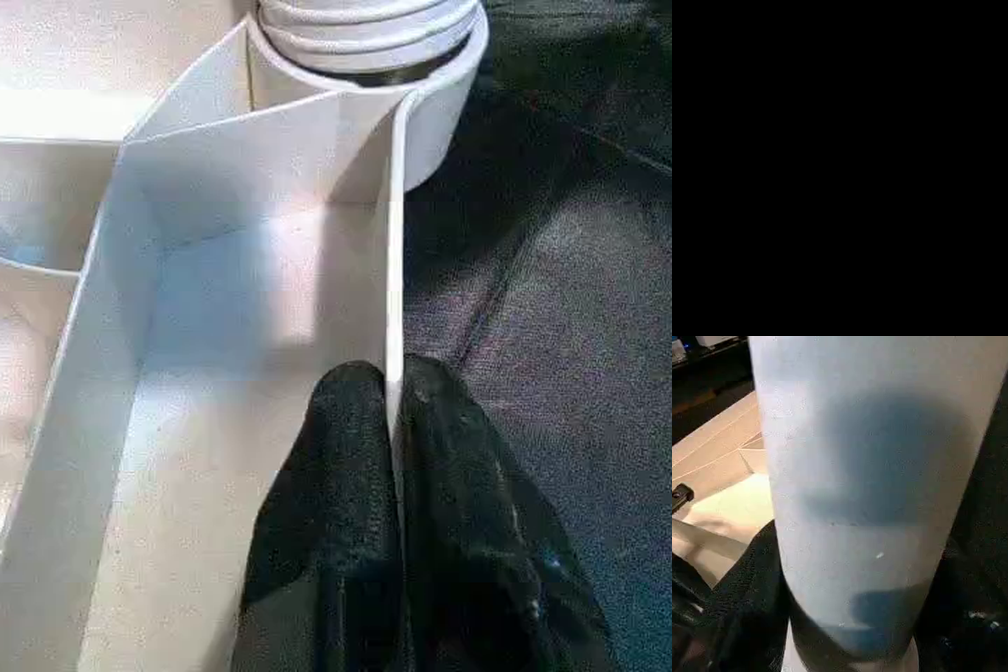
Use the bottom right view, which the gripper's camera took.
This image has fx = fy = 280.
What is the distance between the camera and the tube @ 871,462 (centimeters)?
Around 4.5 centimeters.
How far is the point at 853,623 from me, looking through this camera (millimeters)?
Looks like 66 millimeters.
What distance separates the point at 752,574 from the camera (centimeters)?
It's roughly 6.8 centimeters from the lens.
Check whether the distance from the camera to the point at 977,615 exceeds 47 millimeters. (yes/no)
Yes
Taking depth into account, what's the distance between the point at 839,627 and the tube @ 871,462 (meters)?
I get 0.044 meters.
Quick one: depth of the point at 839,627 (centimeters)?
Looks like 6.8 centimeters.
